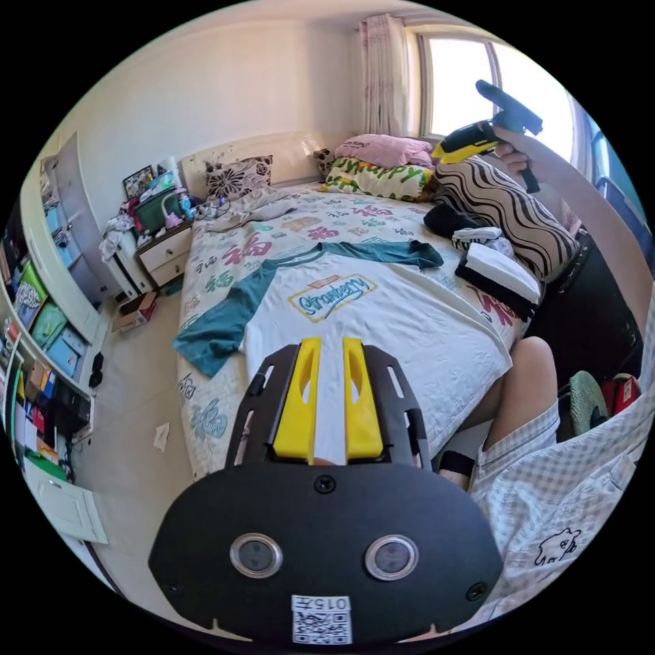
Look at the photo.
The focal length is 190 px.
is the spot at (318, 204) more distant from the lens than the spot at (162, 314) no
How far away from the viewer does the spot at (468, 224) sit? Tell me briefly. 67.1 cm.
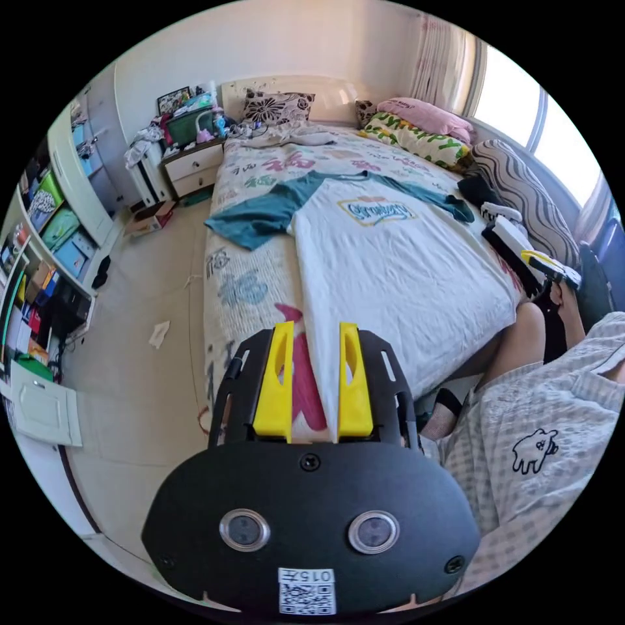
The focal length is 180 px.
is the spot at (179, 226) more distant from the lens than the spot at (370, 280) yes
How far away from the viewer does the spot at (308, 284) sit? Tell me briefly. 29.4 cm.
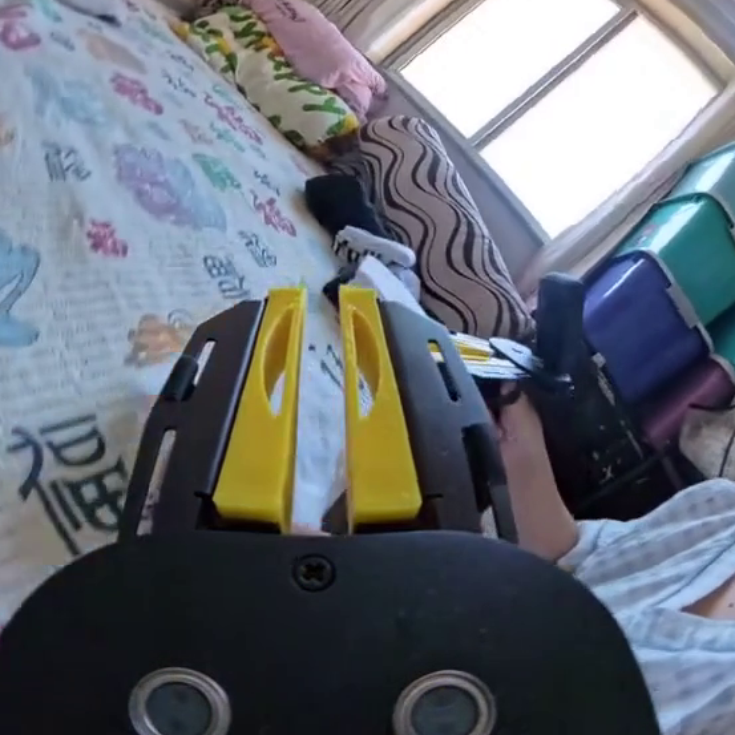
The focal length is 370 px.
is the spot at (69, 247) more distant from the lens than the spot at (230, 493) yes
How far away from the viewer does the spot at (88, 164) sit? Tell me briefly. 32.7 cm.
